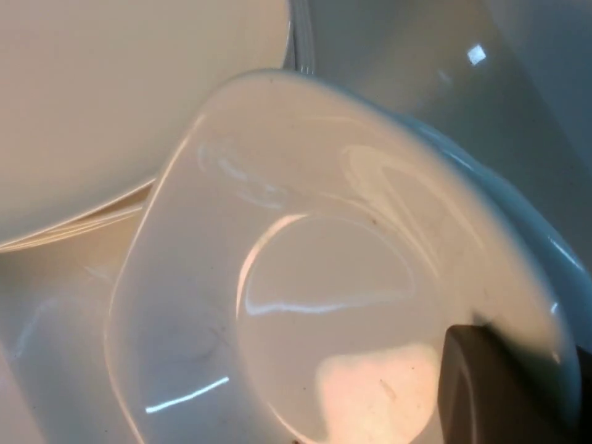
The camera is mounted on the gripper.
3D dist the spot at pixel (x=382, y=117) to the spot at pixel (x=488, y=110):
5.8 inches
the spot at pixel (x=149, y=333) observed depth:
6.9 inches
nearer the camera, the spot at pixel (x=382, y=117) or the spot at pixel (x=484, y=99):
The spot at pixel (x=382, y=117)
